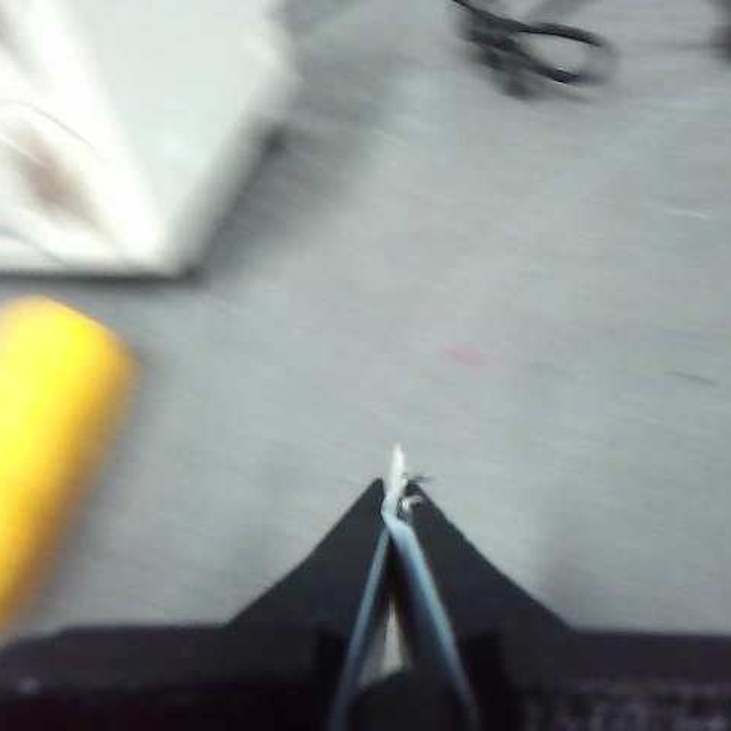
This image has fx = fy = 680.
- the corn distance from viewpoint: 23 centimetres
- side offset the corn: Left by 13 centimetres
